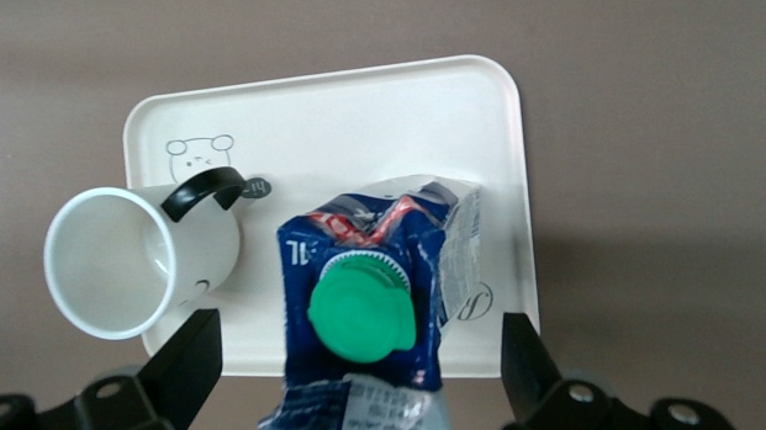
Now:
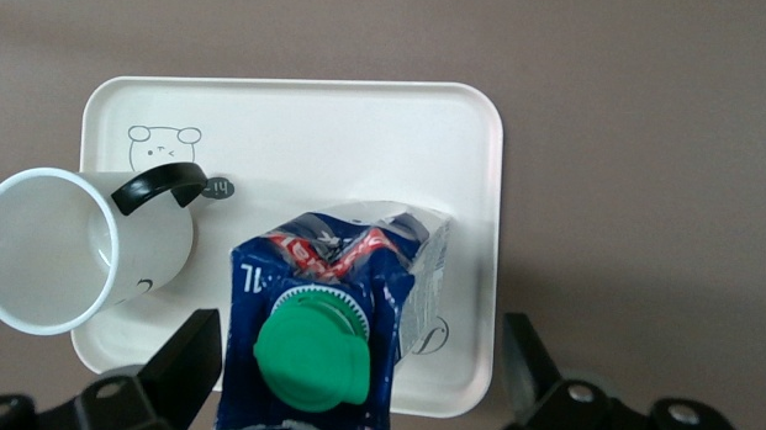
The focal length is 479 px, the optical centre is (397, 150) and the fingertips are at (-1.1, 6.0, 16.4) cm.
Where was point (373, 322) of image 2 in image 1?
[412, 278]
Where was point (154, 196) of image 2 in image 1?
[199, 201]
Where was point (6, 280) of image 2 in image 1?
[80, 294]
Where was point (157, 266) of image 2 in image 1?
[211, 267]
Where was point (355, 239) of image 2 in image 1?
[388, 209]
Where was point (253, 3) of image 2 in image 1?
[263, 8]
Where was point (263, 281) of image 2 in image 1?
[308, 254]
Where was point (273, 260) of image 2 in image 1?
[314, 234]
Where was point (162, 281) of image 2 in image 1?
[217, 281]
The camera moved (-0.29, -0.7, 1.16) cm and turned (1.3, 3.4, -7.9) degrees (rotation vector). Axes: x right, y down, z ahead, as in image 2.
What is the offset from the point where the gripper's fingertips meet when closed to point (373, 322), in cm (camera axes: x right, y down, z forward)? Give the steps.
Match in image 1: (412, 278)
Lens distortion: small
With the camera's turn undone = (412, 278) rotated by (-1.3, -3.4, 7.9) degrees = (365, 289)
Parallax in y = 289 − 322 = -33 px
Pixels from centre = 289 − 150 = 139 px
Depth = (focal length × move down − pixels from centre × move ahead) / parallax = (479 × (-0.7) − 139 × 1.16) / (-33) = (-335.3 − 161.24) / (-33) = -496.54 / (-33) = 15.0 cm
Right of the camera = (x − centre x) × depth / focal length = (373 − 397) × 15.0 / 479 = -0.8 cm
Down from the camera = (y − centre y) × depth / focal length = (322 − 150) × 15.0 / 479 = 5.4 cm
Offset = (right, down, depth) − fingertips = (-0.8, 5.4, 15.0) − (-1.1, 6.0, 16.4) = (0.3, -0.6, -1.4) cm
Is that point where the fingertips would close? yes
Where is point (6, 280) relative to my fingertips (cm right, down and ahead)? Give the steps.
Match in image 1: (80, 294)
Lens distortion: small
With the camera's turn undone = (80, 294) rotated by (-1.3, -3.4, 7.9) degrees = (17, 263)
Parallax in y = 263 − 280 = -17 px
Pixels from centre = 263 − 150 = 113 px
Depth = (focal length × move down − pixels from centre × move ahead) / parallax = (479 × (-0.7) − 113 × 1.16) / (-17) = (-335.3 − 131.08) / (-17) = -466.38 / (-17) = 27.4 cm
Right of the camera ≈ -22.7 cm
Down from the camera ≈ 7.5 cm
Offset = (right, down, depth) − fingertips = (-22.7, 7.5, 27.4) − (-1.1, 6.0, 16.4) = (-21.6, 1.5, 11.0) cm
Is that point where the fingertips would close? no
